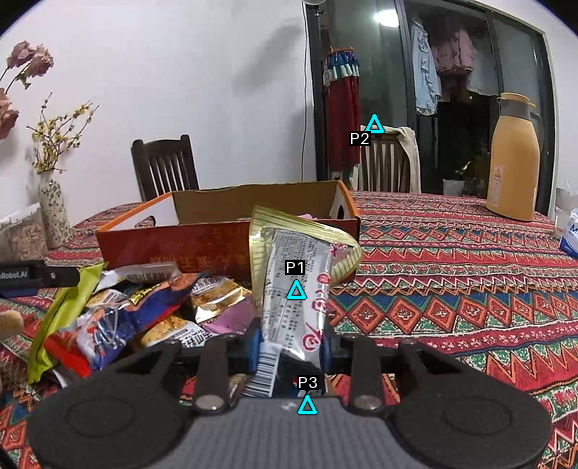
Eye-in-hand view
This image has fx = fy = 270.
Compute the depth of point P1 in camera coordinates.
13 centimetres.
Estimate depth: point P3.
6 centimetres.
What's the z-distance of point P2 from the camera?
186 centimetres.
